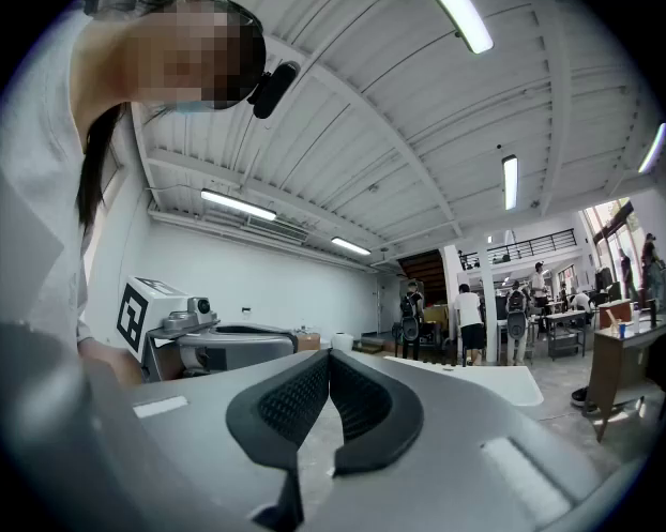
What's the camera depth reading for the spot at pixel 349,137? About 1.49 meters
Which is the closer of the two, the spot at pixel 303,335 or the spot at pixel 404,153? The spot at pixel 404,153
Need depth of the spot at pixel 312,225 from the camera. About 3.32 meters
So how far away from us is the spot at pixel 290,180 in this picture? About 2.12 meters
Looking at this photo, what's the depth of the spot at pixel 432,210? About 2.65 meters
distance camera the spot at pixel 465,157 About 1.49 meters
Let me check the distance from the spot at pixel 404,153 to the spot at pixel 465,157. About 0.89 meters
